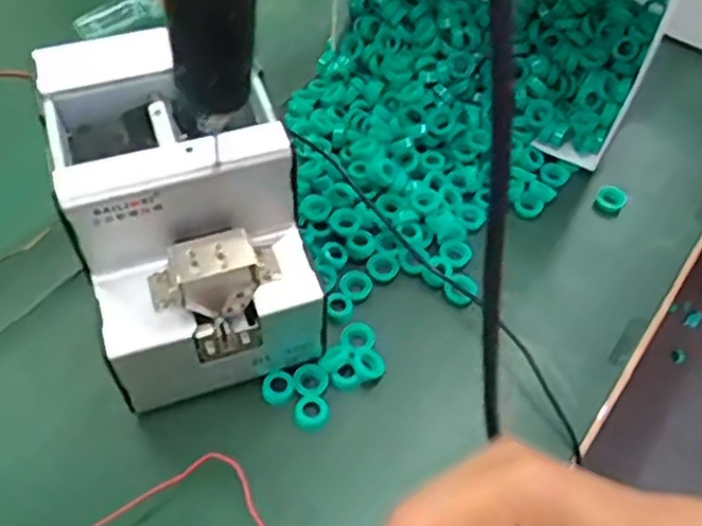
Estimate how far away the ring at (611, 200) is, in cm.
55.6
